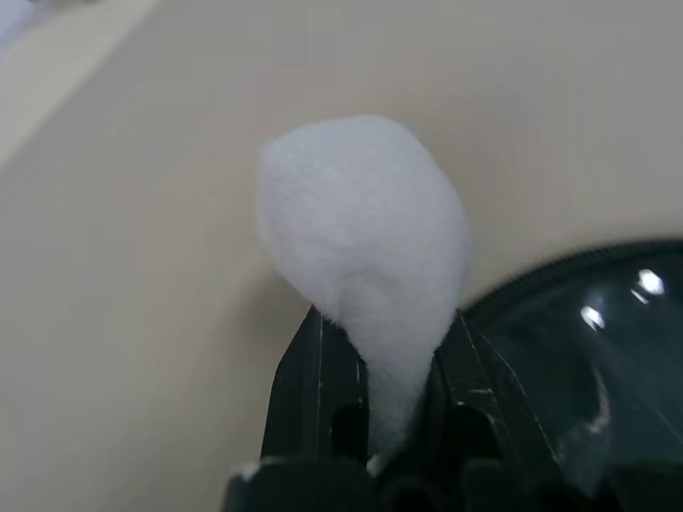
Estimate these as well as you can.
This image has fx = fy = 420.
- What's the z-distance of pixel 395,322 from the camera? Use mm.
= 67
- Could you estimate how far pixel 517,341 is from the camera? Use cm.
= 10.1
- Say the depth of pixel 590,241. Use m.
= 0.115
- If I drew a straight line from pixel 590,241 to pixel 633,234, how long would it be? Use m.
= 0.011
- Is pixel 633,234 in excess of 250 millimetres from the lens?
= No.
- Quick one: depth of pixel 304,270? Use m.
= 0.071
